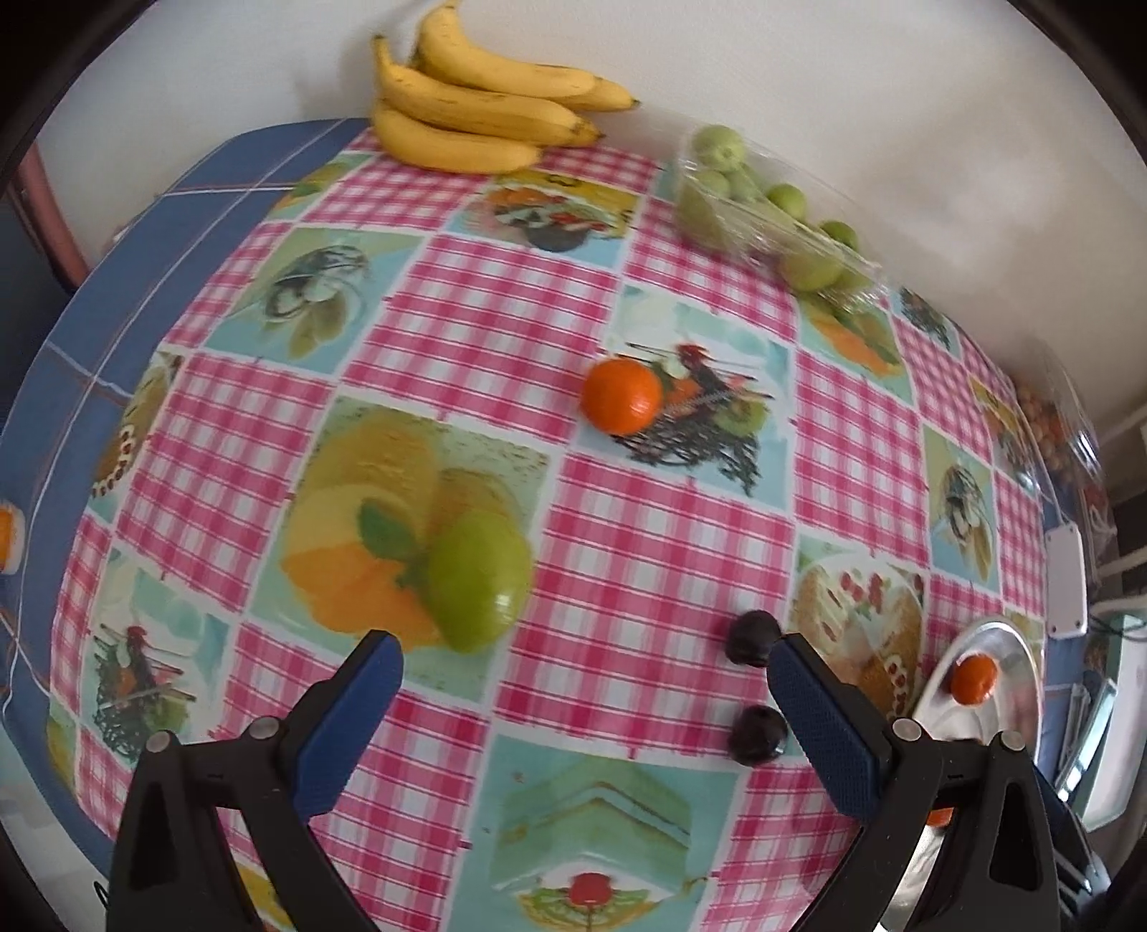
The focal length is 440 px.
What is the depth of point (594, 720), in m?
0.167
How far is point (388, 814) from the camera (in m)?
0.138
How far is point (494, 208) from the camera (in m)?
0.252
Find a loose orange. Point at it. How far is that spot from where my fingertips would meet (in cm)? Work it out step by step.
Where the fingertips would meet: pixel (580, 619), depth ~ 13.1 cm
Loose orange: pixel (621, 395), depth ~ 18.5 cm
Ahead = object depth - fingertip depth = 18.5 - 13.1 = 5.4 cm
Right of the fingertips ~ 1.8 cm
Down from the fingertips ~ -8.2 cm
Distance = sqrt(ahead**2 + right**2 + down**2) = sqrt(5.4**2 + 1.8**2 + (-8.2)**2) = 10.0 cm
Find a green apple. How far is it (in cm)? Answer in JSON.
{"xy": [479, 582], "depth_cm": 14.9}
